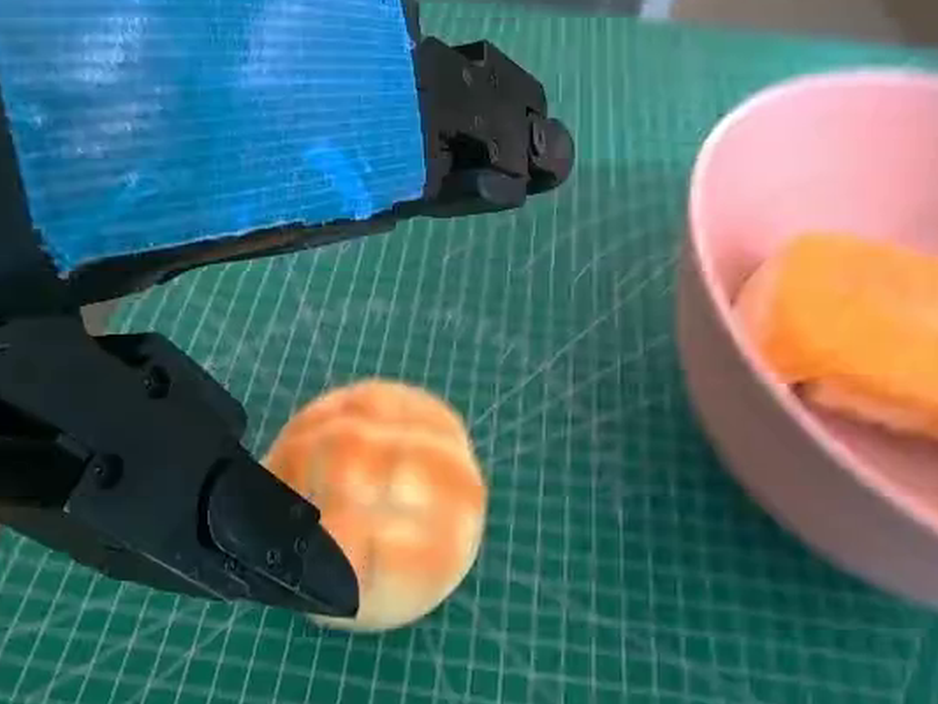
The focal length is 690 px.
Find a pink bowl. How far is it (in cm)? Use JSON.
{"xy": [875, 152], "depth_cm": 25.5}
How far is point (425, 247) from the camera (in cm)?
31.7
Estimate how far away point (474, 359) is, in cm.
28.2
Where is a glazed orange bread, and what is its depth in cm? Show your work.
Location: (882, 328)
Edges: (856, 416), (900, 248)
Span in pixels = √((900 − 856)² + (416 − 248)²) = 174 px
Actual span ≈ 6.1 cm
Depth = focal length × actual span ÷ span in pixels = 690 × 6.1 ÷ 174 = 24.2 cm
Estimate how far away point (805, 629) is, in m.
0.224
